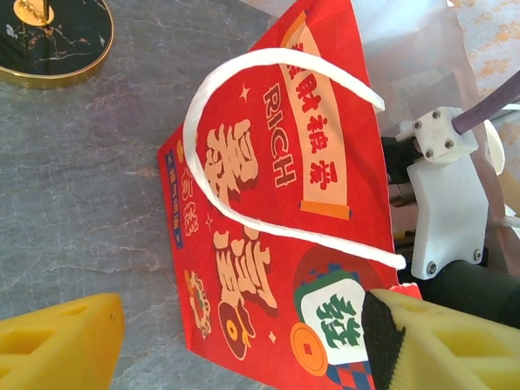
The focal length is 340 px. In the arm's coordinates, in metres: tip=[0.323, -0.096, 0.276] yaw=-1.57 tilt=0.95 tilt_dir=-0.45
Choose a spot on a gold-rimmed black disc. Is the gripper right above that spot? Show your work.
Gold-rimmed black disc: at (61, 53)
Going straight down, the gripper lands at: (94, 312)
Error right in the picture ≈ -0.068 m
Error up in the picture ≈ 0.247 m
Picture right, in the arm's axes = (cos(yaw), sin(yaw)) = (cos(-1.57), sin(-1.57)) = (0.001, -1.000)
Picture up, in the arm's axes = (-sin(yaw), cos(yaw)) = (1.000, 0.001)
Move = error right × picture right + error up × picture up = -0.068 × (0.001, -1.000) + 0.247 × (1.000, 0.001) = (0.247, 0.068) m
Goal = tip + move = (0.323, -0.096) + (0.247, 0.068) = (0.570, -0.028) m
Length of the move = √(0.247² + 0.068²) = 0.256 m
Lined up (within 0.02 m)? 0.256 ≥ 0.02, so no
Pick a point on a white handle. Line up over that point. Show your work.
White handle: at (269, 56)
Going straight down, the gripper lands at: (94, 312)
Error right in the picture ≈ 0.028 m
Error up in the picture ≈ 0.113 m
Picture right, in the arm's axes = (cos(yaw), sin(yaw)) = (cos(-1.57), sin(-1.57)) = (0.001, -1.000)
Picture up, in the arm's axes = (-sin(yaw), cos(yaw)) = (1.000, 0.001)
Move = error right × picture right + error up × picture up = 0.028 × (0.001, -1.000) + 0.113 × (1.000, 0.001) = (0.113, -0.028) m
Goal = tip + move = (0.323, -0.096) + (0.113, -0.028) = (0.436, -0.124) m
Length of the move = √(0.113² + (-0.028)²) = 0.116 m
Lined up before the move (within 0.02 m)? 0.116 ≥ 0.02, so no
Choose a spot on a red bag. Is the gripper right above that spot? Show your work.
Red bag: at (290, 150)
Going straight down, the gripper lands at: (94, 312)
Error right in the picture ≈ 0.058 m
Error up in the picture ≈ 0.081 m
Picture right, in the arm's axes = (cos(yaw), sin(yaw)) = (cos(-1.57), sin(-1.57)) = (0.001, -1.000)
Picture up, in the arm's axes = (-sin(yaw), cos(yaw)) = (1.000, 0.001)
Move = error right × picture right + error up × picture up = 0.058 × (0.001, -1.000) + 0.081 × (1.000, 0.001) = (0.081, -0.058) m
Goal = tip + move = (0.323, -0.096) + (0.081, -0.058) = (0.404, -0.154) m
Length of the move = √(0.081² + (-0.058)²) = 0.100 m
Lined up (within 0.02 m)? 0.100 ≥ 0.02, so no
